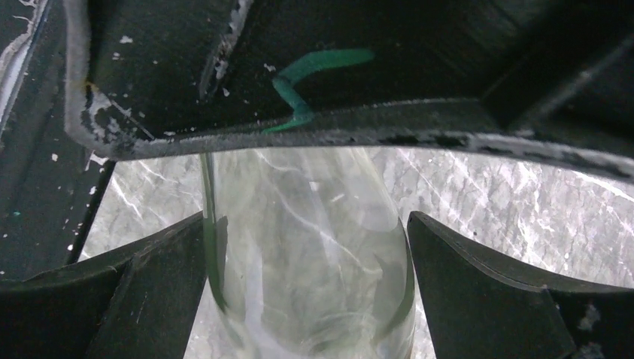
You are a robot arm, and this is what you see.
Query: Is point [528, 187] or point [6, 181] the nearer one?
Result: point [6, 181]
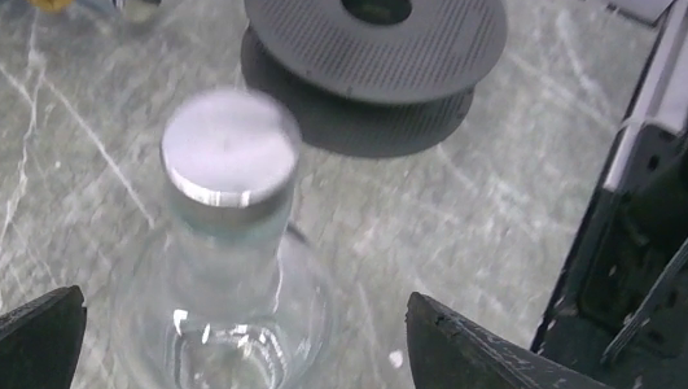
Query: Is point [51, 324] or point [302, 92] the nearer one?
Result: point [51, 324]
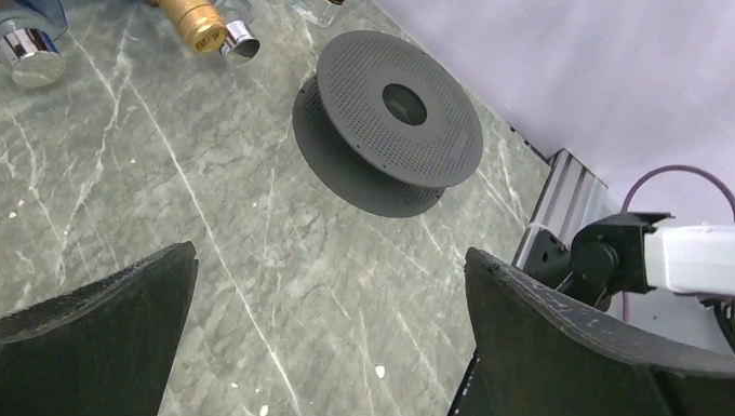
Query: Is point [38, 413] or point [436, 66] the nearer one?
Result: point [38, 413]
